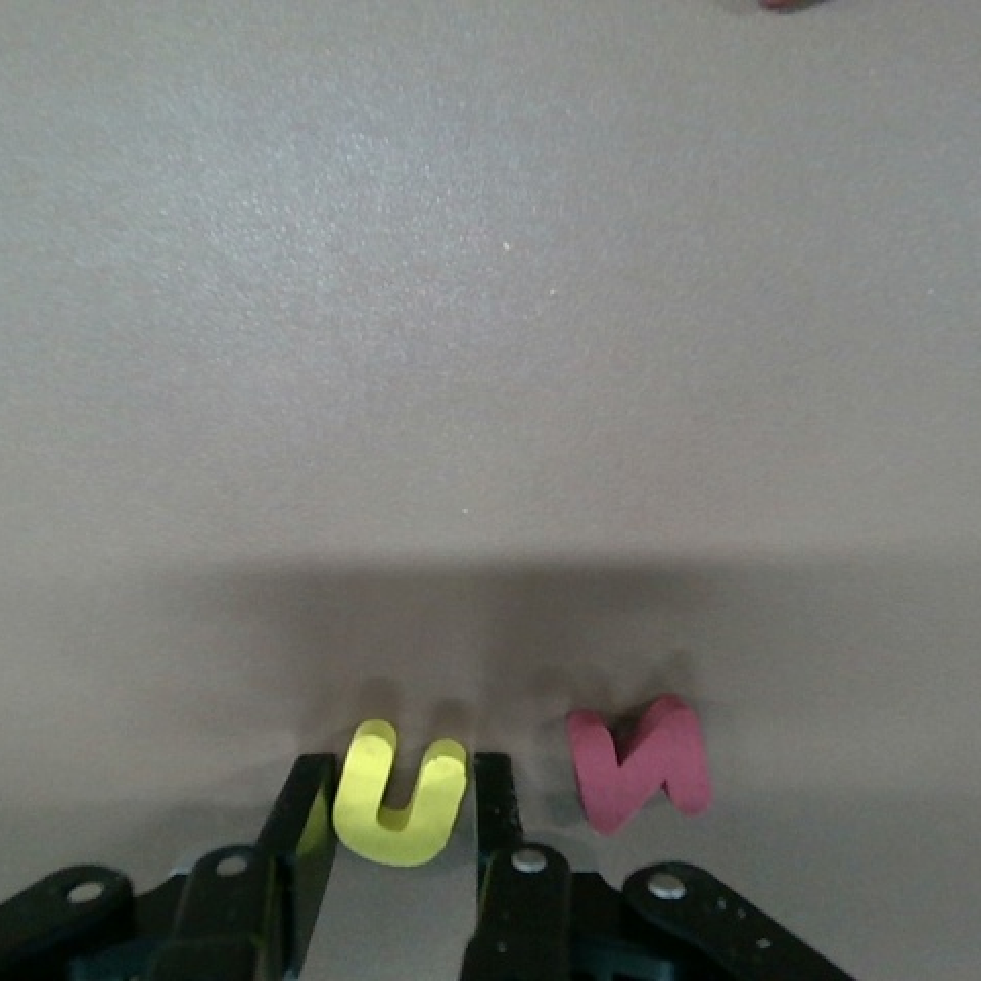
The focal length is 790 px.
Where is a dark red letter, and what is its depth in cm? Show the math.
Position in the image: (640, 767)
Endpoints: (576, 774), (706, 750)
Apparent size = sqrt((706 - 576)^2 + (774 - 750)^2) = 132 px
True size: about 2.5 cm
Distance from the camera = focal length * true size / apparent size = 790 * 2.5 / 132 = 15.0 cm
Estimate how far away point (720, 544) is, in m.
0.15
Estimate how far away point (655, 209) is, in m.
0.15
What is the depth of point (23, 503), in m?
0.15
